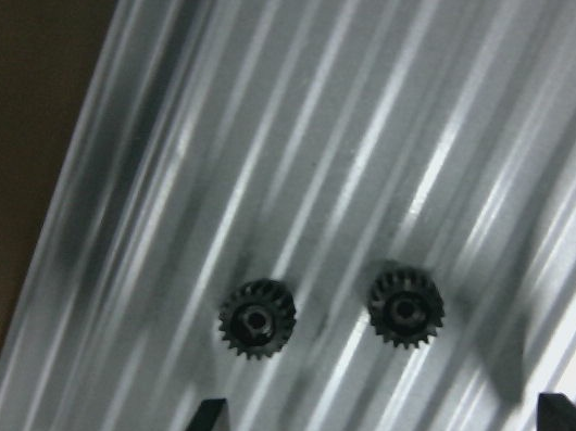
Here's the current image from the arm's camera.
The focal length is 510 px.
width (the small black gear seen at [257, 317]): 2.1 centimeters
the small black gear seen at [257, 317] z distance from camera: 14.8 centimeters
